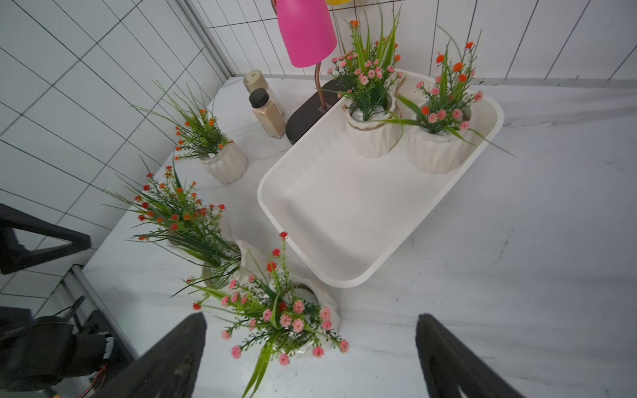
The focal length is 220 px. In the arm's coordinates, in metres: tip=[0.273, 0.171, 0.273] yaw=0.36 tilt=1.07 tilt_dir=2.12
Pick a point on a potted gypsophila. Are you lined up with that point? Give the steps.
Potted gypsophila: pixel (286, 314)
Spot straight below the gripper: (371, 345)
Offset right in the picture ~ -0.060 m
Offset up in the picture ~ 0.018 m
Picture right, in the arm's axes = (cos(yaw), sin(yaw)) = (cos(0.36), sin(0.36)) = (0.936, 0.352)
Picture up, in the arm's axes = (-sin(yaw), cos(yaw)) = (-0.352, 0.936)
Move = offset right * picture right + offset up * picture up = -0.060 * (0.936, 0.352) + 0.018 * (-0.352, 0.936) = (-0.062, -0.004) m
New position = tip + move = (0.273, 0.171) + (-0.062, -0.004) = (0.211, 0.167) m
Distance to move = sqrt((-0.062)**2 + (-0.004)**2) = 0.062 m
Lined up (within 0.02 m)? 0.062 >= 0.02, so no
